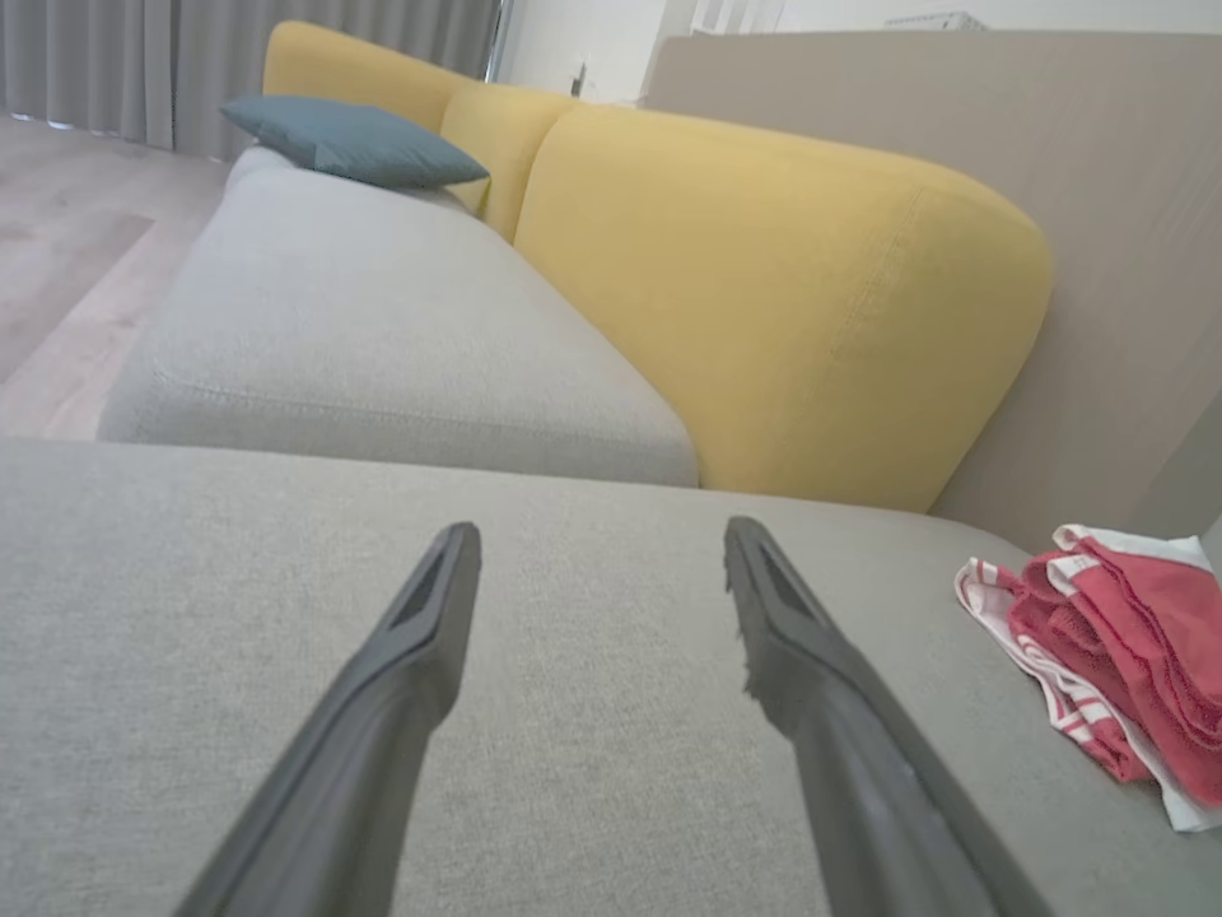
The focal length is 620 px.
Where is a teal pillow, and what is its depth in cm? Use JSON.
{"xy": [351, 142], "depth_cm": 139.2}
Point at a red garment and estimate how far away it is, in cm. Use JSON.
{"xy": [1122, 603], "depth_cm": 35.8}
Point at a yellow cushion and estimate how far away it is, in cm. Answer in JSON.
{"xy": [810, 278], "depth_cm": 63.9}
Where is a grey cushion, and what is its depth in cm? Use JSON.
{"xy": [80, 609], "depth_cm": 22.4}
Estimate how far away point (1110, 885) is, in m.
0.260
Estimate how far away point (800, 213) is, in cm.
67.1
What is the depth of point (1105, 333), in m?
0.674
